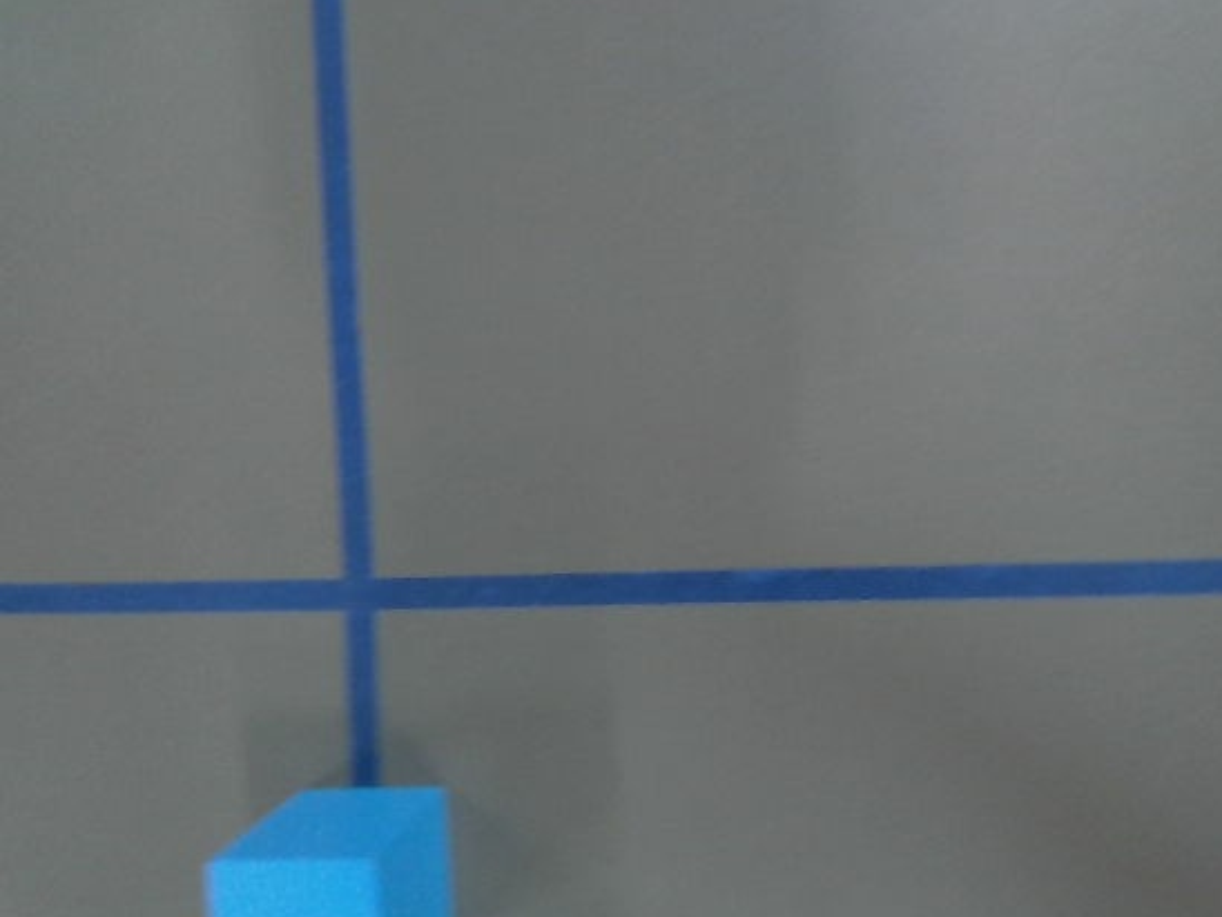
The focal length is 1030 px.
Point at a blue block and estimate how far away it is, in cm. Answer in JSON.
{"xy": [344, 864], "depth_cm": 27.5}
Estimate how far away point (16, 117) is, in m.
0.337
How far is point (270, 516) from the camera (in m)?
0.330
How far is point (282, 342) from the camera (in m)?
0.328
